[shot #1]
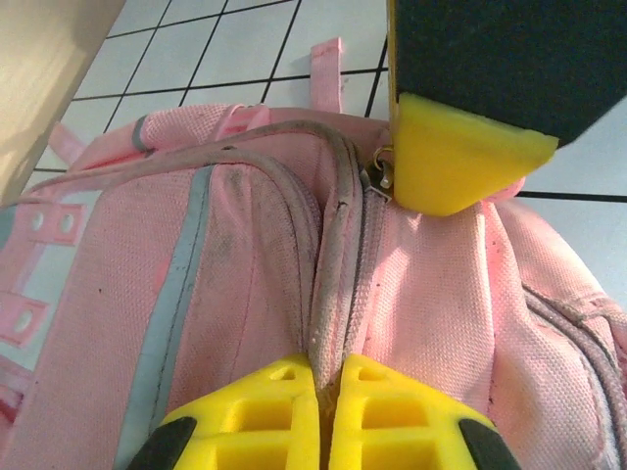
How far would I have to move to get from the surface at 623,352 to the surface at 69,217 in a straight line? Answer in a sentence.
They're about 26.5 centimetres apart.
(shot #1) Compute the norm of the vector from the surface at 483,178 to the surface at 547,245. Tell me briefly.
approx 6.4 centimetres
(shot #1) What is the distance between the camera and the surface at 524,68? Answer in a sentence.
The camera is 6.9 centimetres from the surface at 524,68.
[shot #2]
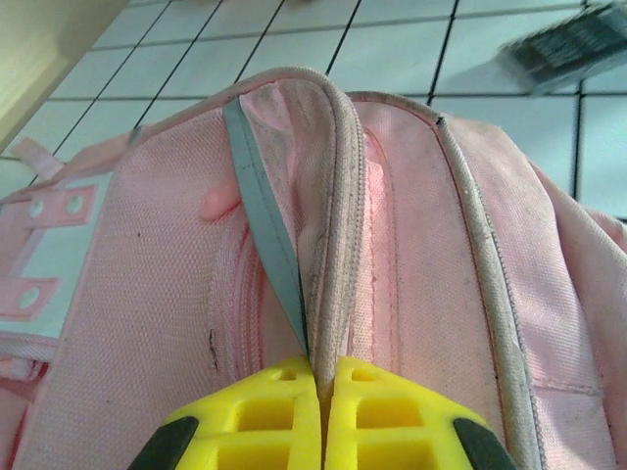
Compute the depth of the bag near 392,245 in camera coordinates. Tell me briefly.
12.3 centimetres from the camera.
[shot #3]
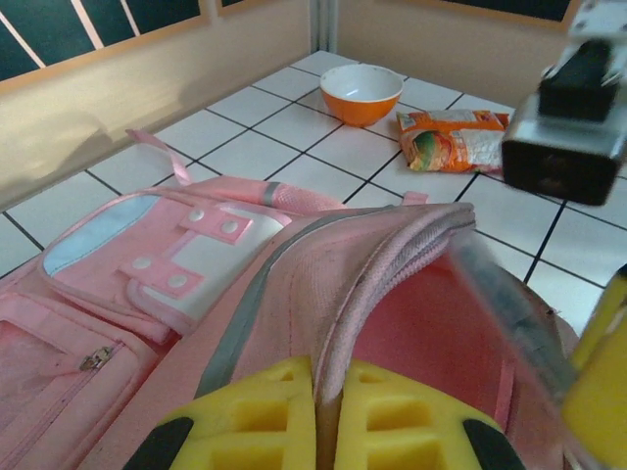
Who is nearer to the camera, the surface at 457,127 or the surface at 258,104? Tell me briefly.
The surface at 457,127, it seems.
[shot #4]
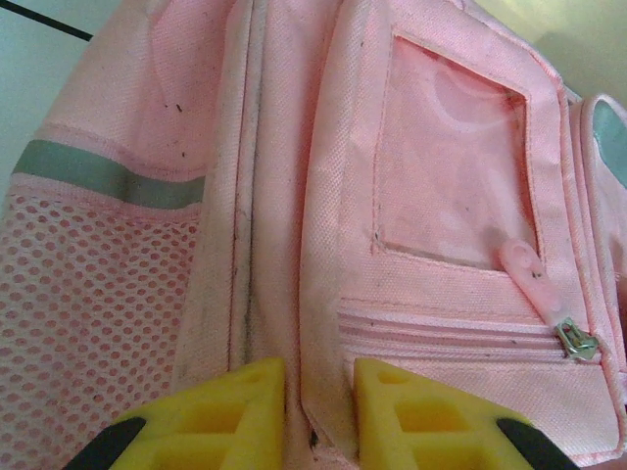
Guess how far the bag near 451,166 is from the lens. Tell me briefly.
13.5 centimetres, roughly.
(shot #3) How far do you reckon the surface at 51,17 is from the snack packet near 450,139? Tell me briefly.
Around 48.0 centimetres, point to point.
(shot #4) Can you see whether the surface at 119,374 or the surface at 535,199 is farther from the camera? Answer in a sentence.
I'd go with the surface at 535,199.
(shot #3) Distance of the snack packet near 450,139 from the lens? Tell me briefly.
Roughly 47.5 centimetres from the viewpoint.
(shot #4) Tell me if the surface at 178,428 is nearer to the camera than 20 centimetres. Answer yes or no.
Yes
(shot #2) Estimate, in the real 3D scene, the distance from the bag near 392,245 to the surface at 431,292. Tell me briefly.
Roughly 1.9 centimetres.
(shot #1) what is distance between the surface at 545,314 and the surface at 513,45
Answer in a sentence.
The distance is about 8.2 centimetres.
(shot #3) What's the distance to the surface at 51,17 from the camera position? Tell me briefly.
Approximately 42.9 centimetres.
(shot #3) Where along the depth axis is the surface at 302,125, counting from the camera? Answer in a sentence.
I'd say 56.4 centimetres.
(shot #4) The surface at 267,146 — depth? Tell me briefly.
About 10.2 centimetres.
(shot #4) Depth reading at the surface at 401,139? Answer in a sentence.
It's 12.5 centimetres away.
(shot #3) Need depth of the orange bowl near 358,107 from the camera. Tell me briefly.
Approximately 50.6 centimetres.
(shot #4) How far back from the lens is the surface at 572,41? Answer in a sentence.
The camera is 45.1 centimetres from the surface at 572,41.
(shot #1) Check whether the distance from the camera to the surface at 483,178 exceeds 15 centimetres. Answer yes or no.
No
